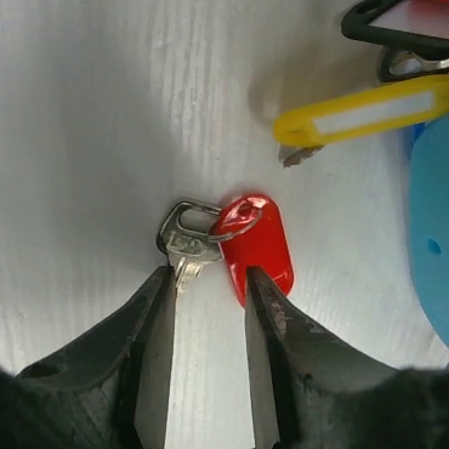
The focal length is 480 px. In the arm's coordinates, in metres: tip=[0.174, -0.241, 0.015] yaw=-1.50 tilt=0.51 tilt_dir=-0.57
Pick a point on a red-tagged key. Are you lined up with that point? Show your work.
Red-tagged key: at (260, 246)
Spot straight below the gripper: (200, 263)
Offset right in the image ≈ 0.018 m
Offset up in the image ≈ 0.006 m
Image right, in the arm's axes = (cos(yaw), sin(yaw)) = (cos(-1.50), sin(-1.50)) = (0.071, -0.997)
Image up, in the arm's axes = (-sin(yaw), cos(yaw)) = (0.997, 0.071)
Move = offset right × image right + offset up × image up = 0.018 × (0.071, -0.997) + 0.006 × (0.997, 0.071) = (0.007, -0.018) m
Target = tip + move = (0.174, -0.241) + (0.007, -0.018) = (0.181, -0.259) m
Distance to move = √(0.007² + (-0.018)²) = 0.019 m
Lined up (within 0.02 m)? 0.019 < 0.02, so yes
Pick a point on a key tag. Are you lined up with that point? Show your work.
Key tag: at (394, 106)
Spot straight below the gripper: (200, 263)
Offset right in the image ≈ 0.044 m
Offset up in the image ≈ 0.055 m
Image right, in the arm's axes = (cos(yaw), sin(yaw)) = (cos(-1.50), sin(-1.50)) = (0.071, -0.997)
Image up, in the arm's axes = (-sin(yaw), cos(yaw)) = (0.997, 0.071)
Move = offset right × image right + offset up × image up = 0.044 × (0.071, -0.997) + 0.055 × (0.997, 0.071) = (0.058, -0.040) m
Target = tip + move = (0.174, -0.241) + (0.058, -0.040) = (0.232, -0.281) m
Distance to move = √(0.058² + (-0.040)²) = 0.070 m
Lined up (within 0.02 m)? 0.070 ≥ 0.02, so no
